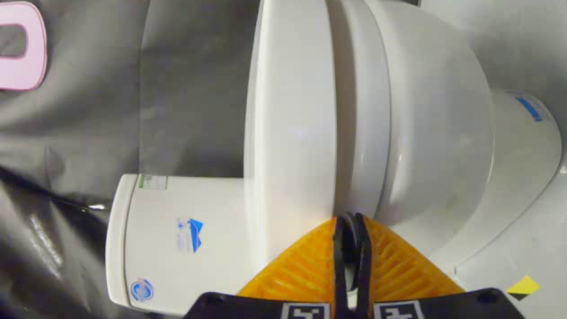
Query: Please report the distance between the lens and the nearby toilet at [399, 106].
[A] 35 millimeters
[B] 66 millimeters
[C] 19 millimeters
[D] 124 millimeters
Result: D
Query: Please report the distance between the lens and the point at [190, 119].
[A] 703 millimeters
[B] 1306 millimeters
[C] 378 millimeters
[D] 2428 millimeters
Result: A
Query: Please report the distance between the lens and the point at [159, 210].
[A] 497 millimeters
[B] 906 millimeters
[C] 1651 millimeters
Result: A
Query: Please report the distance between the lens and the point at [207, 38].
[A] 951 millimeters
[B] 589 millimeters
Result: B
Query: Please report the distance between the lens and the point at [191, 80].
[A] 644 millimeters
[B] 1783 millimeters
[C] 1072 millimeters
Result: A
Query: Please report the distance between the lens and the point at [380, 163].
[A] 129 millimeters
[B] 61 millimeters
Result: A
